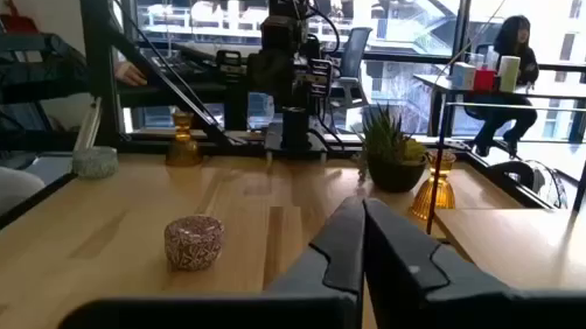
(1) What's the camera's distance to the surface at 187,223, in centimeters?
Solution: 43.4cm
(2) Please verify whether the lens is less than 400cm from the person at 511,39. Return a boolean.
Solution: true
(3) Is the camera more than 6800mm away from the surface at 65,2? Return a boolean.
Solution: false
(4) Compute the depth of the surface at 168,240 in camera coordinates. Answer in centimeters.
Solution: 41.2cm
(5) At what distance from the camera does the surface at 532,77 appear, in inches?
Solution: 90.5in
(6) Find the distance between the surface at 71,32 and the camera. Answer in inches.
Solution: 124.3in
